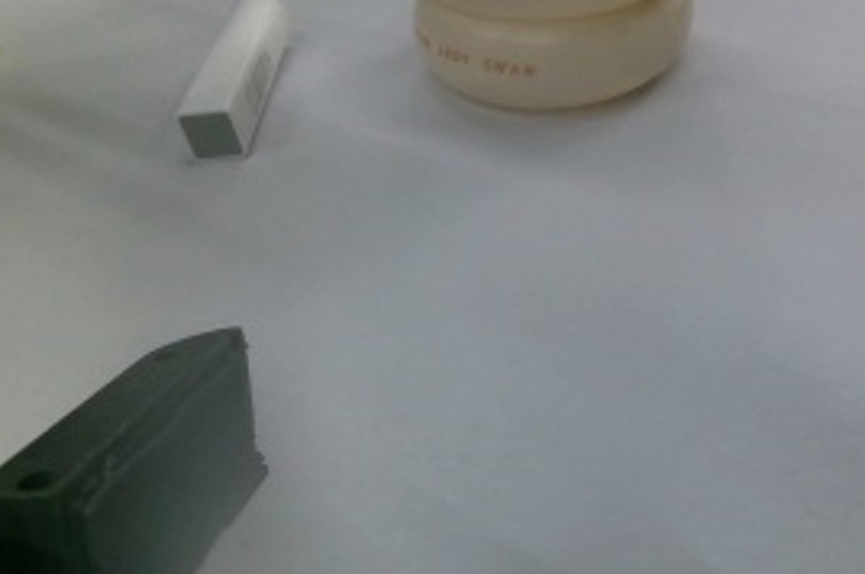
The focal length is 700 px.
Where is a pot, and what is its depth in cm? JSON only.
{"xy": [550, 30], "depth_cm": 22.2}
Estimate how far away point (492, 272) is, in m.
0.191
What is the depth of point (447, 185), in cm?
22.1
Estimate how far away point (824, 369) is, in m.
0.160
